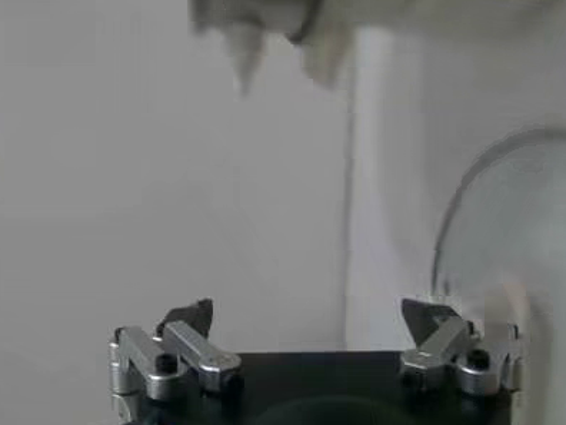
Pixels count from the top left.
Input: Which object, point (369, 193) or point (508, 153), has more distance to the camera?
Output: point (369, 193)
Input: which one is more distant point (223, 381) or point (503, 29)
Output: point (503, 29)
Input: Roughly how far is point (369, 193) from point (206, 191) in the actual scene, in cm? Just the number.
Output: 23.7
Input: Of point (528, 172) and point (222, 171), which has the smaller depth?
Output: point (528, 172)
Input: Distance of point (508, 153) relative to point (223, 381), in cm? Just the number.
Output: 28.4
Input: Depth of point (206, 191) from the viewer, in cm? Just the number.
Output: 69.7
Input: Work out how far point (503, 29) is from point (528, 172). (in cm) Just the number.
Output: 10.8
